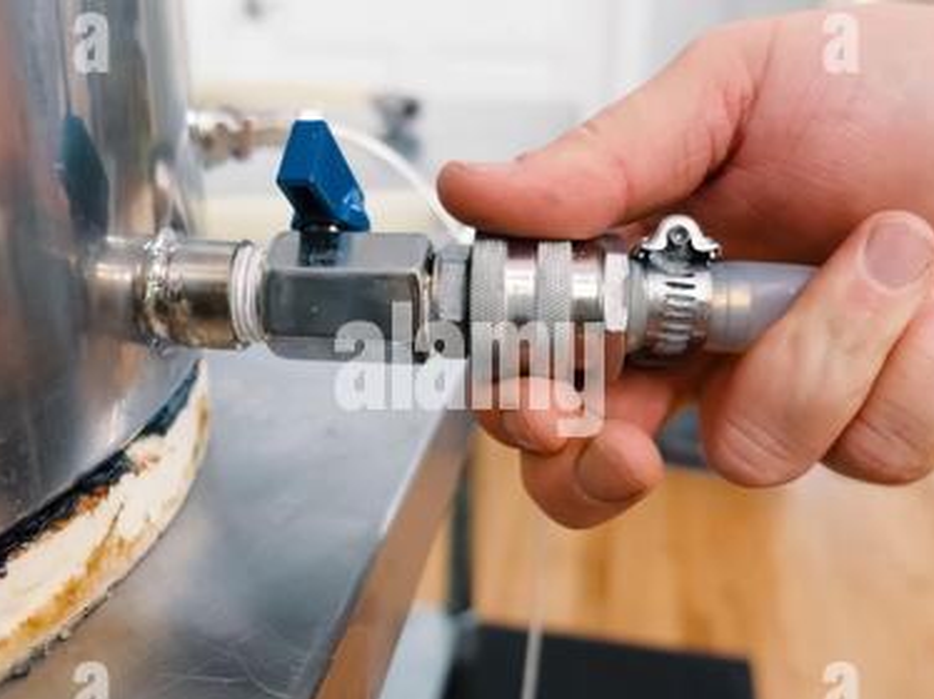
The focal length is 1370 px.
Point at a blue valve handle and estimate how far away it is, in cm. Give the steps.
Position in the image: (320, 180)
Opposite edges: (295, 123), (343, 228)
Size in the image = √((343 − 295)² + (228 − 123)²) = 115 px
True size ≈ 2.6 cm
Depth = focal length × true size ÷ size in the image = 1370 × 2.6 ÷ 115 = 31.0 cm
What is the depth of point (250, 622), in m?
0.317
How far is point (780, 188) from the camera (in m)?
0.403
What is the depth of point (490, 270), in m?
0.314
